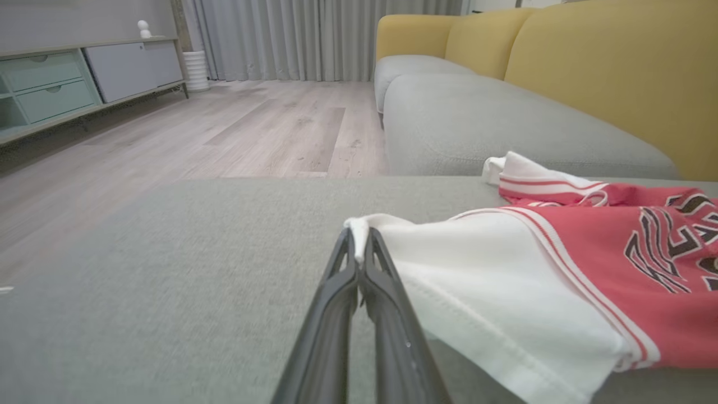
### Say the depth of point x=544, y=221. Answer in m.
0.15 metres

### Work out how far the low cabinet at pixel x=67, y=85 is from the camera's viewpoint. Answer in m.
1.38 metres

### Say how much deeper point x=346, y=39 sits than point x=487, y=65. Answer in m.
1.56 metres

